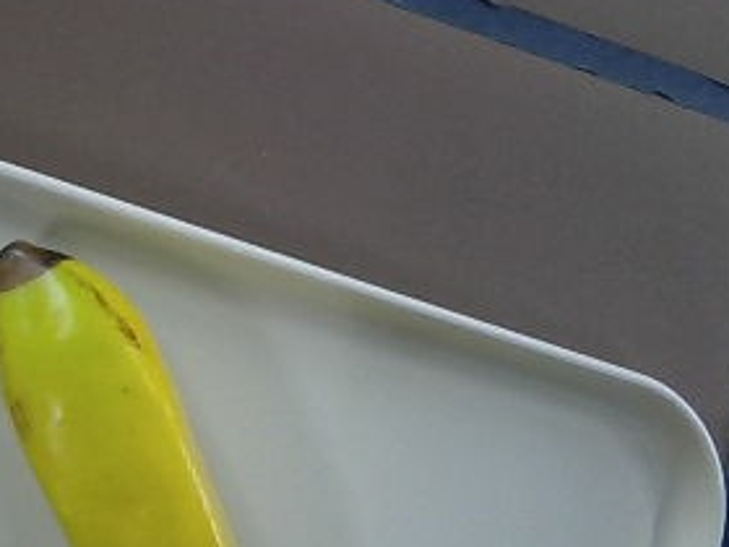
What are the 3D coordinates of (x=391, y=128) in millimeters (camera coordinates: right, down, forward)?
(7, -35, 289)

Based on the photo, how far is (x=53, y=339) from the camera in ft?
0.76

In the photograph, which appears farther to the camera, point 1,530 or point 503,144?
point 503,144

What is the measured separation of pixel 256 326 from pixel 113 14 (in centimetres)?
7.7

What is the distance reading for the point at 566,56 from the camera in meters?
0.31

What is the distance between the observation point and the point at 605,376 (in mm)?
305

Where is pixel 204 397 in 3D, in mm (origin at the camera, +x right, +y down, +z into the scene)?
(-36, 28, 274)

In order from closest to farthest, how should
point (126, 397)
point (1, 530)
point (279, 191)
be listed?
1. point (126, 397)
2. point (1, 530)
3. point (279, 191)

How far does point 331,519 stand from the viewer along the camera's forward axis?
0.941 feet

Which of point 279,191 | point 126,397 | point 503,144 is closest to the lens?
point 126,397

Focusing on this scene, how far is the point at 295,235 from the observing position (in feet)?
0.92

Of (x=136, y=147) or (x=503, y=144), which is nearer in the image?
(x=136, y=147)

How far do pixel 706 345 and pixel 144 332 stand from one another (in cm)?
15.7

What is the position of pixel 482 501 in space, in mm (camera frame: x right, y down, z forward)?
(28, 54, 301)

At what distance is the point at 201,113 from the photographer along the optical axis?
27.1cm

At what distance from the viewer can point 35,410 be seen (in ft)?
0.76

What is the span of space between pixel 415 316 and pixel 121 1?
0.10 metres

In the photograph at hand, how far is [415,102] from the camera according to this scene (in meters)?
0.29

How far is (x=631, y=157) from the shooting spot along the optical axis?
315 mm

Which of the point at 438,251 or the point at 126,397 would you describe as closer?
the point at 126,397

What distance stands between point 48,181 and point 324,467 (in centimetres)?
9.2

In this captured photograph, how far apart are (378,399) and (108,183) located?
81 millimetres
